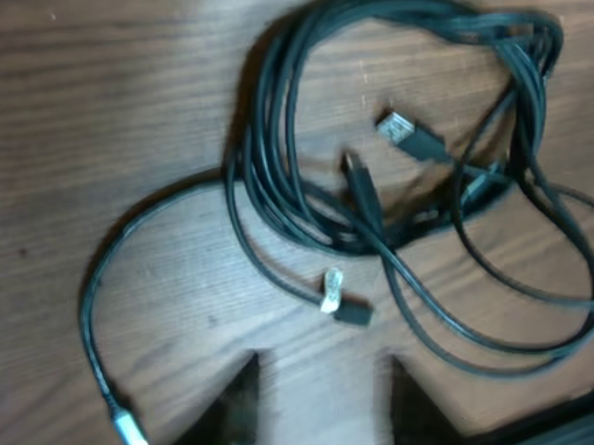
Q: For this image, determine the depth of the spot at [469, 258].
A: 25.0 centimeters
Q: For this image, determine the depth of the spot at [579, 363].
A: 34.5 centimeters
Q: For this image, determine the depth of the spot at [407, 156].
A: 20.3 centimeters
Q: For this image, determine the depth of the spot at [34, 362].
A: 21.3 centimeters
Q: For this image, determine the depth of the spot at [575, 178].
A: 23.8 centimeters
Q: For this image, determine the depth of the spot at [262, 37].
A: 16.3 centimeters
